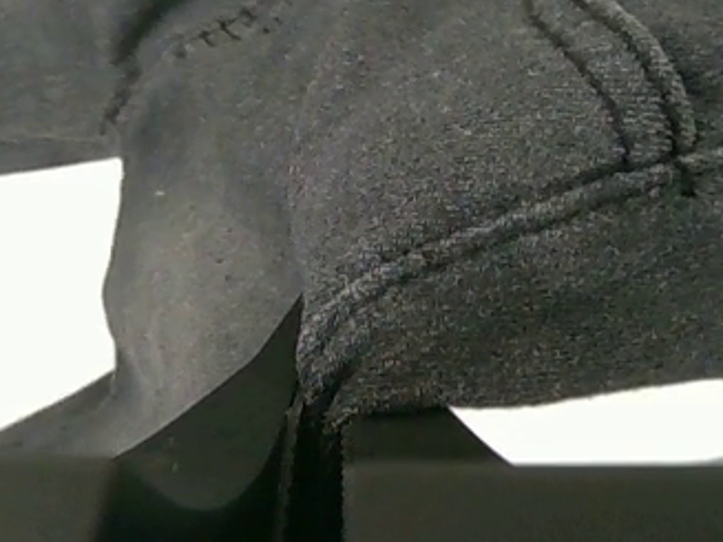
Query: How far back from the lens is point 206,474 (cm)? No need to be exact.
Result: 7
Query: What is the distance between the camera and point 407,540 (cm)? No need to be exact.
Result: 3
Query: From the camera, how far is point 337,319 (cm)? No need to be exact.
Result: 11
